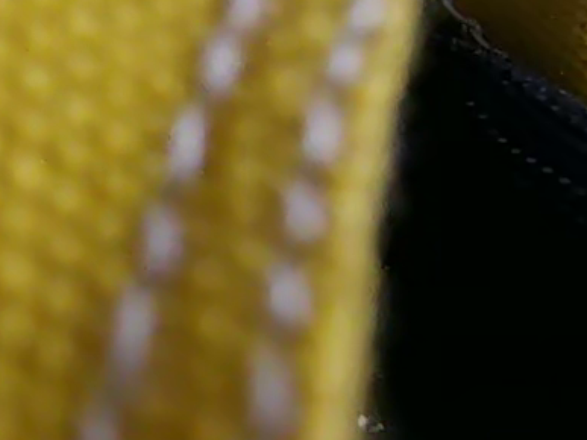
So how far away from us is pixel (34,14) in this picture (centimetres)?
~4.7 centimeters.
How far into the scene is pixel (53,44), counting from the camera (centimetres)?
~4.8 centimeters.
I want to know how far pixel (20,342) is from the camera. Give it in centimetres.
~4.5 centimeters.
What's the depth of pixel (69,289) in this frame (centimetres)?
~4.6 centimeters.
